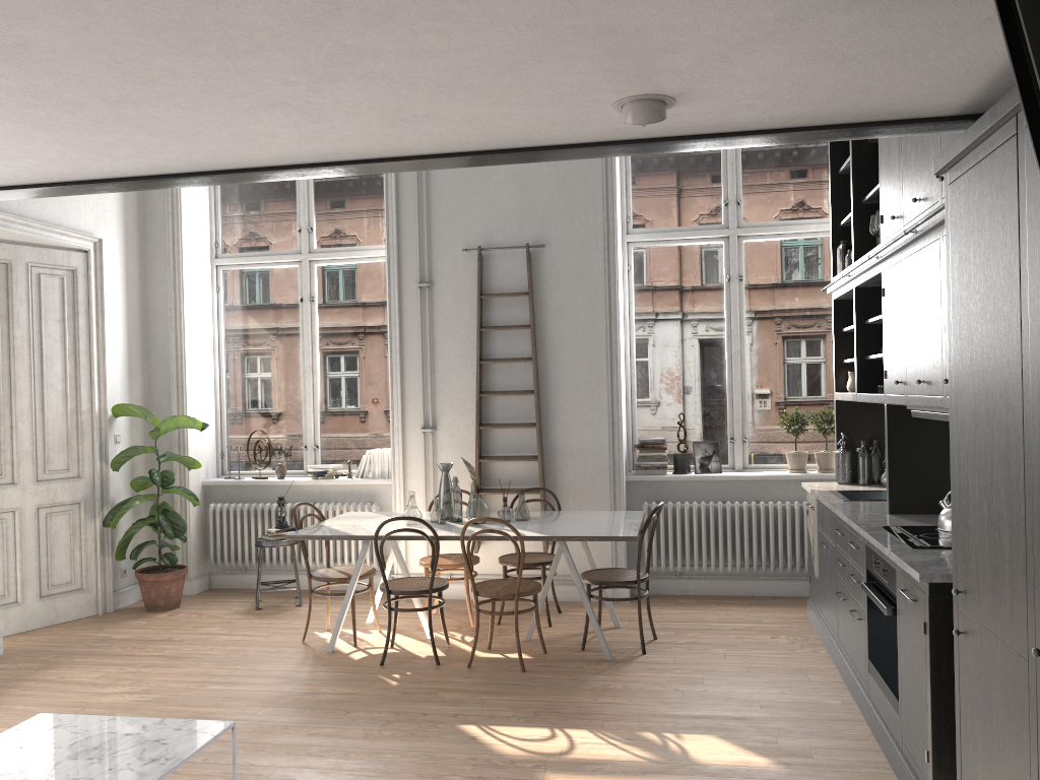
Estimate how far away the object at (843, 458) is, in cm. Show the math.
Opposite edges: (843, 432), (843, 484)
Real size ≈ 36.0 cm
Size in the image = 484 − 432 = 52 px
Focal length ≈ 900 px
Depth = focal length × real size / size in the image = 900 × 36.0 / 52 = 623.1 cm
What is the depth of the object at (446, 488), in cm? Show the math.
Opposite edges: (445, 462), (446, 522)
Real size ≈ 41.1 cm
Size in the image = √((446 − 445)² + (522 − 462)²) = 60 px
Depth = focal length × real size / size in the image = 900 × 41.1 / 60 = 616.5 cm
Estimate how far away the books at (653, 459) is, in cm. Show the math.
Opposite edges: (635, 459), (668, 459)
Real size ≈ 26.2 cm
Size in the image = 668 − 635 = 33 px
Depth = focal length × real size / size in the image = 900 × 26.2 / 33 = 714.5 cm
